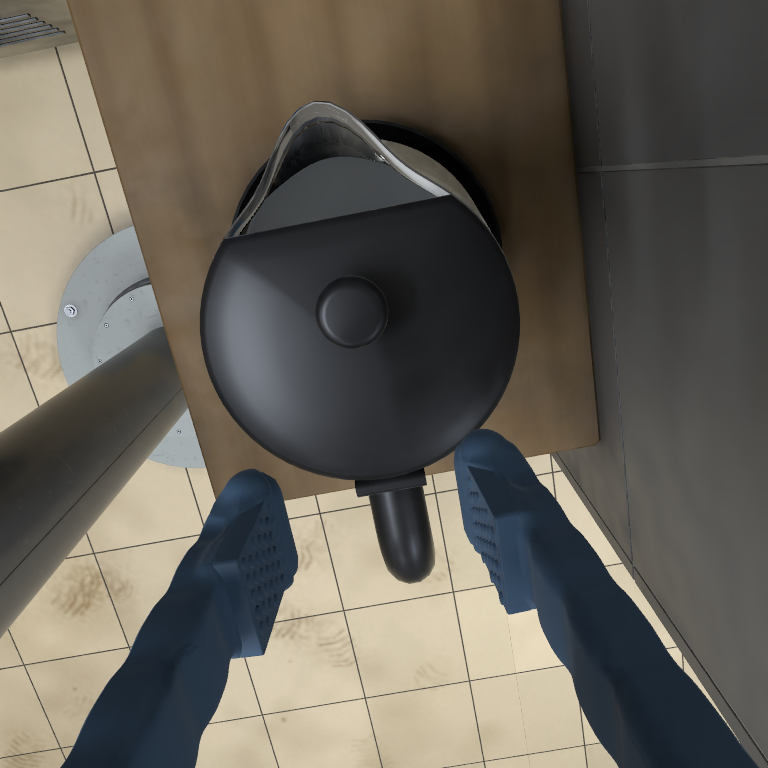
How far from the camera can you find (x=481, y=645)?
5.340 feet

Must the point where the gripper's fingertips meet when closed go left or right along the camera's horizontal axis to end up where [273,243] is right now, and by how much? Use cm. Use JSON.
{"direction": "left", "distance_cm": 3.6}

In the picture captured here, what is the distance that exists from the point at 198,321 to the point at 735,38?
0.349 meters

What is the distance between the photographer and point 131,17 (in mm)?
392

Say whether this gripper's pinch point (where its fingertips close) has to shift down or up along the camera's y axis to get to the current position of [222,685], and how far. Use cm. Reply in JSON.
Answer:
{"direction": "down", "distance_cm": 2.7}

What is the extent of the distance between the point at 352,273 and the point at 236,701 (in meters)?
1.729

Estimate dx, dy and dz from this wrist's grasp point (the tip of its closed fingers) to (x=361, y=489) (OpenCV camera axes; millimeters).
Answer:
(-6, 8, 77)

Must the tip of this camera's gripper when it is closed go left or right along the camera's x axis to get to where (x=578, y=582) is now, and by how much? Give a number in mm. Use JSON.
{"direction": "right", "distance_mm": 37}

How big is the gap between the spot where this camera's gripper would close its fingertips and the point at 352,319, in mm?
63

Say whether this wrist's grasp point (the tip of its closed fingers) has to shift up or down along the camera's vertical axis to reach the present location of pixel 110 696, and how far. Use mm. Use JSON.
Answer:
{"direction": "down", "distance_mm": 18}

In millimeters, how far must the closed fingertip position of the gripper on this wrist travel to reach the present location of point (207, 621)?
59

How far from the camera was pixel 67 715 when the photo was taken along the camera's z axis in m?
1.672

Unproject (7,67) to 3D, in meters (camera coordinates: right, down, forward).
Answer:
(-0.714, -0.600, 1.208)

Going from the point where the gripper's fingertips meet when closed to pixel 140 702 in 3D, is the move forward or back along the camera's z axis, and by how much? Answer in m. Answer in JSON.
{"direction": "back", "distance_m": 0.072}

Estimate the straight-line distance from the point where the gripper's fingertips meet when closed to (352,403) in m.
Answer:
0.067

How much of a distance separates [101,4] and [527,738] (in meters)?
1.873

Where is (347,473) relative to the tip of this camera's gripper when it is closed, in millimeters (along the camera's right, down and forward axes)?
(-12, 2, 74)

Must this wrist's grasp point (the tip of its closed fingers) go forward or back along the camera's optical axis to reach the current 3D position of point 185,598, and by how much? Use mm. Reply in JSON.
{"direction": "back", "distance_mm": 46}

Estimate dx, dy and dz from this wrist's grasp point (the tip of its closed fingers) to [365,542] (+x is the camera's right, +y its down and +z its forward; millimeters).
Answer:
(-42, 348, 1358)

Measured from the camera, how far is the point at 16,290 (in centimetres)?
133.5
